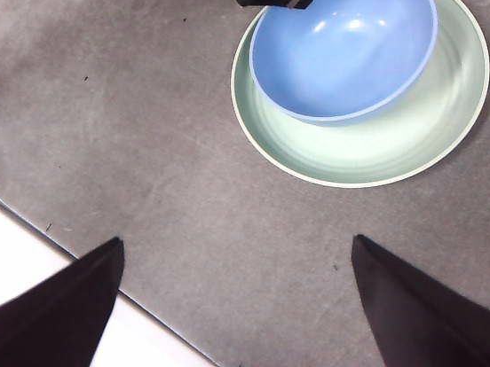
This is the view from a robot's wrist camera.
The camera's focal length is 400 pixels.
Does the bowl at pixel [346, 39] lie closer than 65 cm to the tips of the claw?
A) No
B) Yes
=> B
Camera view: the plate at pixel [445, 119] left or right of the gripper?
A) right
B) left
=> A
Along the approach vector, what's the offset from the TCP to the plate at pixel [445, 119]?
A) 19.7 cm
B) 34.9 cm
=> A
